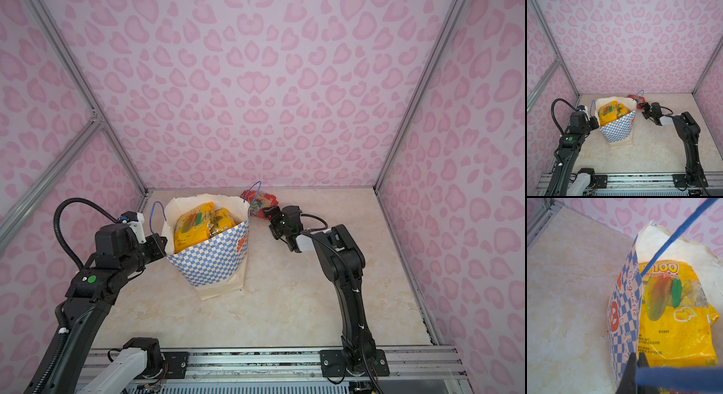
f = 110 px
Ignoring sideways offset, the yellow mango gummy packet seen at (675,320) is ahead of the fingertips along the approach axis by 71mm.
To grasp the yellow mango gummy packet seen at (675,320), the jaws have to slide right.
